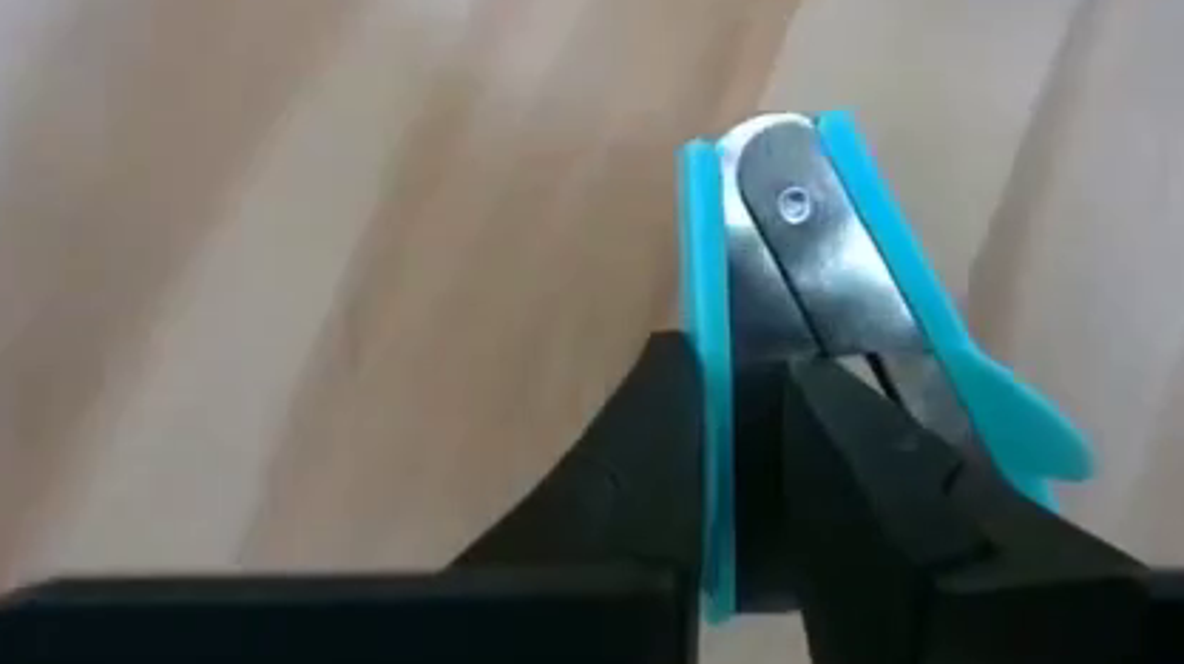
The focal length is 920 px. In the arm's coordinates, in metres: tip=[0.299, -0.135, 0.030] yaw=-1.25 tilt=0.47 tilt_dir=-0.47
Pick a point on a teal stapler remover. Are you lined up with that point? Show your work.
Teal stapler remover: at (799, 270)
Where the gripper would land: (624, 334)
Error right in the picture ≈ 0.006 m
Error up in the picture ≈ 0.014 m
Picture right, in the arm's axes = (cos(yaw), sin(yaw)) = (cos(-1.25), sin(-1.25)) = (0.315, -0.949)
Picture up, in the arm's axes = (-sin(yaw), cos(yaw)) = (0.949, 0.315)
Move = error right * picture right + error up * picture up = 0.006 * (0.315, -0.949) + 0.014 * (0.949, 0.315) = (0.015, -0.001) m
Goal = tip + move = (0.299, -0.135) + (0.015, -0.001) = (0.314, -0.136) m
Length of the move = sqrt(0.015^2 + (-0.001)^2) = 0.015 m
Lined up (within 0.02 m)? 0.015 < 0.02, so yes
